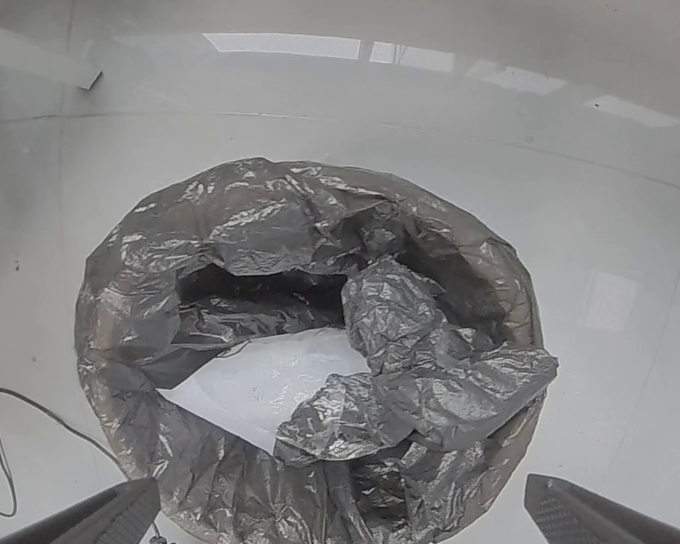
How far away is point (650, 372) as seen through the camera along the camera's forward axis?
453 mm

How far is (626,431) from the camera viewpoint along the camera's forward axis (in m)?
0.476

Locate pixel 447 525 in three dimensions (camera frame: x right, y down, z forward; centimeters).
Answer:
(6.0, 13.9, 18.2)

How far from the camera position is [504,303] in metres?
0.155

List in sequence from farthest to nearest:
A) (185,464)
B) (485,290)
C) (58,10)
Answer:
(58,10), (185,464), (485,290)

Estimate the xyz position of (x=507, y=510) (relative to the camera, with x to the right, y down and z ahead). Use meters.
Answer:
(0.264, 0.367, 0.503)

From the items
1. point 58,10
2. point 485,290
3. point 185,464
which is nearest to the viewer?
point 485,290

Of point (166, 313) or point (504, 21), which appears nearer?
point (166, 313)

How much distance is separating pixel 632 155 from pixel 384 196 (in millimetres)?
428

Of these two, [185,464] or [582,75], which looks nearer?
[185,464]

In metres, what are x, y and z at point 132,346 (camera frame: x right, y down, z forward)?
(-0.103, 0.036, 0.173)

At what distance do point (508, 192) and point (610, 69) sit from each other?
202 mm

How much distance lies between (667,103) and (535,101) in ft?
0.650

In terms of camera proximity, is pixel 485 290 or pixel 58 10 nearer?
pixel 485 290

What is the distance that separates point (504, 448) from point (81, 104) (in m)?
0.510

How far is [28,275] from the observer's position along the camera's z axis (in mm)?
410

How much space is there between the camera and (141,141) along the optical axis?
0.379 meters

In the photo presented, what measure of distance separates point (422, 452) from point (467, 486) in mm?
31

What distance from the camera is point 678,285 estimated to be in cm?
42.3

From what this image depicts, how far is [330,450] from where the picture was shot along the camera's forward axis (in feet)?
0.641

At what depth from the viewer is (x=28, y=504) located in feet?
1.650

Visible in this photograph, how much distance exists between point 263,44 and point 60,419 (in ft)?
1.860

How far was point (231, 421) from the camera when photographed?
0.668 feet
